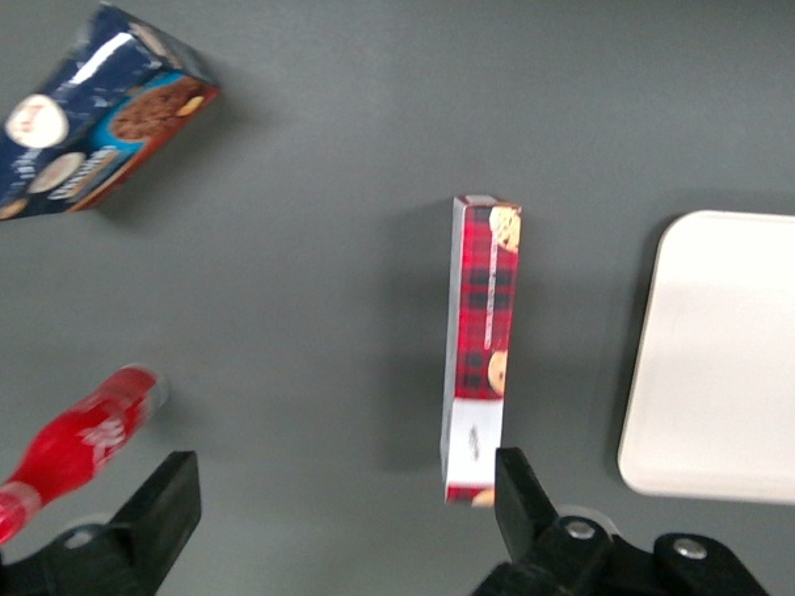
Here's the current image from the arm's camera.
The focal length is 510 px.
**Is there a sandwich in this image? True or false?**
False

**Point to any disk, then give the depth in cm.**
I can't tell, because I don't see any disk.

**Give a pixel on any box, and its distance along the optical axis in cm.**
480,348, 36.2 cm

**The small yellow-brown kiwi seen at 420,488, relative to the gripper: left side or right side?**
I can't see the small yellow-brown kiwi here.

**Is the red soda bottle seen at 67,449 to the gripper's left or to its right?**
The answer is left.

